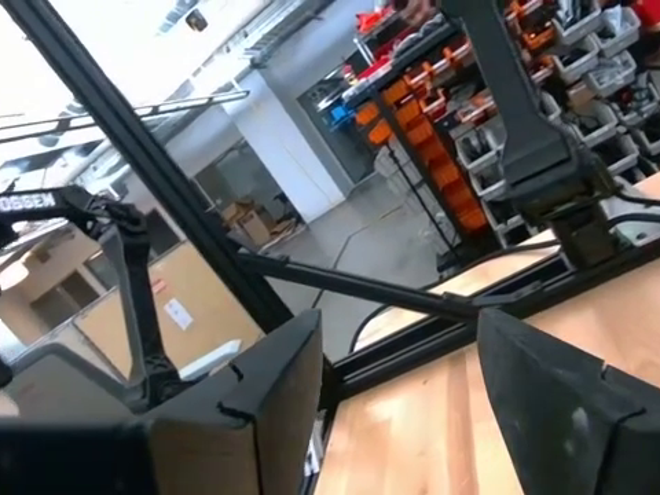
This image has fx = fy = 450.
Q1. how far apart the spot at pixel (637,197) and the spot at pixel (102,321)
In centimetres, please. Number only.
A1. 268.8

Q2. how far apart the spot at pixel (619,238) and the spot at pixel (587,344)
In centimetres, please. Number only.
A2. 13.0

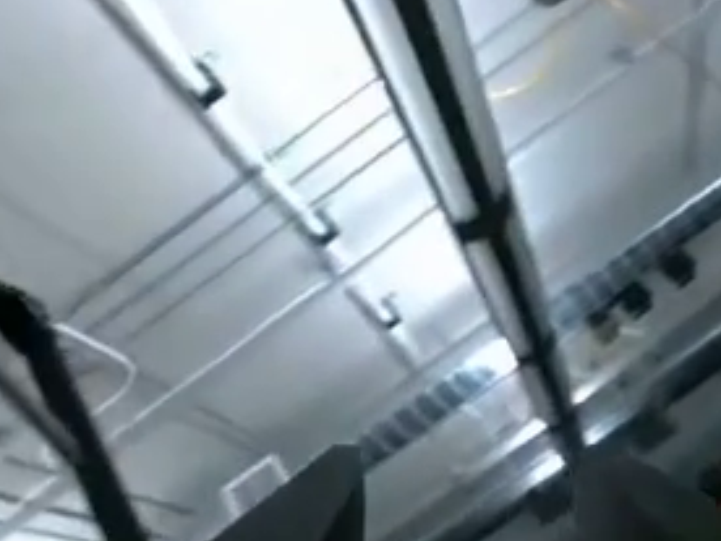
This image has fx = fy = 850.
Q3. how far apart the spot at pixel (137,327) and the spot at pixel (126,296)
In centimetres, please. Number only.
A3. 17.3

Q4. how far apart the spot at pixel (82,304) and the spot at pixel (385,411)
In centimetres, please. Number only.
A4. 185.0

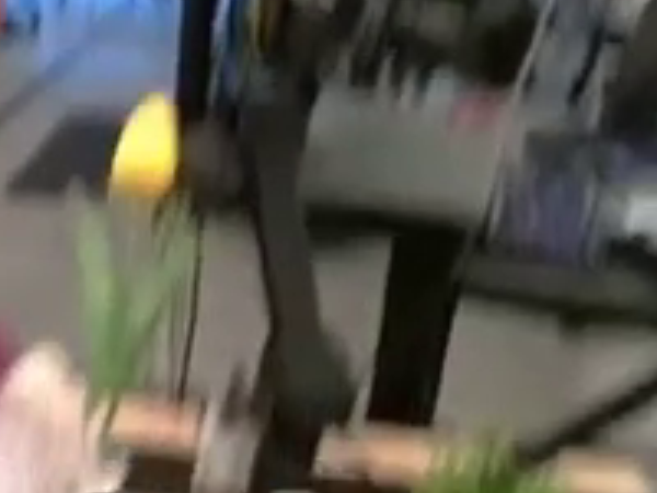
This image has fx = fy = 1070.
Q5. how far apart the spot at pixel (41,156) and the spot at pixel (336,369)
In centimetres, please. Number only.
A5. 407.2

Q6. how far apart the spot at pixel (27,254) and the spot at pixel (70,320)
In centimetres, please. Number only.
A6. 54.0

